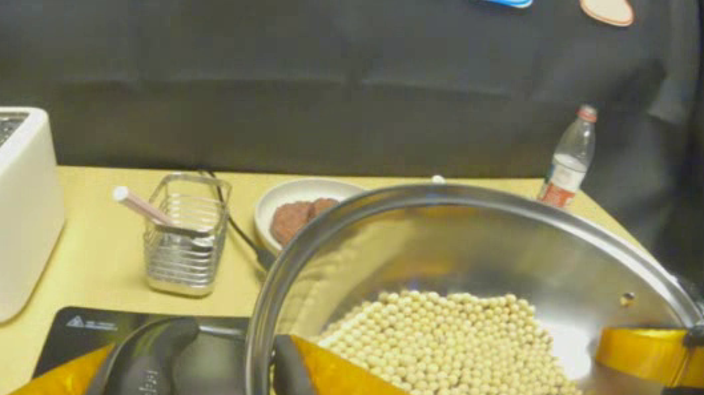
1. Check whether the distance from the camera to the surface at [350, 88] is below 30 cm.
No
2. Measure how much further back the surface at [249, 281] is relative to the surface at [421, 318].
23.5 cm
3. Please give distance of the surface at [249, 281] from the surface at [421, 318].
28.7 cm
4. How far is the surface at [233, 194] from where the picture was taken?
62.4 cm
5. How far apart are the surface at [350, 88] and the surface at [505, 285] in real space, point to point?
45.6 cm
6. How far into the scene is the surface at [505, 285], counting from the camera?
27.9 cm
